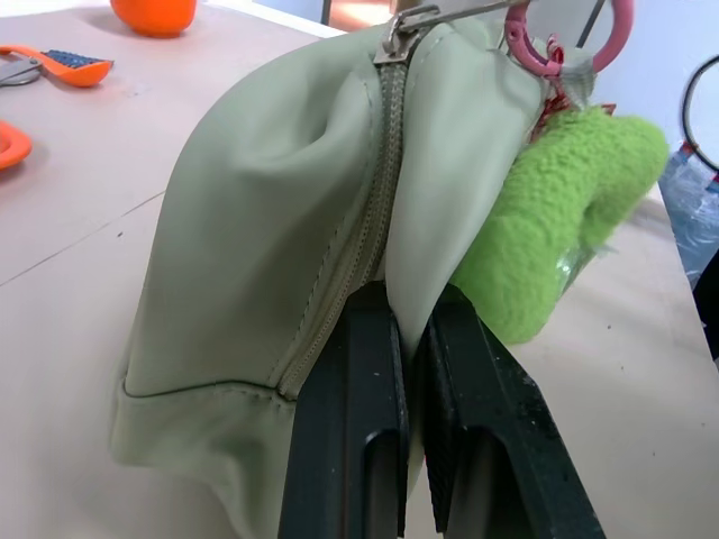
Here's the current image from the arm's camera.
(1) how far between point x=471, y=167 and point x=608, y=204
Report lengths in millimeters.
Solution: 47 millimeters
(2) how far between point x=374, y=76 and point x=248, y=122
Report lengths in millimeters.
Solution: 29 millimeters
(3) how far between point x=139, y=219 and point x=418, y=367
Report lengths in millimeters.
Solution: 261 millimeters
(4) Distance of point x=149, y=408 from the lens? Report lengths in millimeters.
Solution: 115 millimeters
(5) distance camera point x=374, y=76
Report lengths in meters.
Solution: 0.09 meters
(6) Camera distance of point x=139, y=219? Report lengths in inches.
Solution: 11 inches
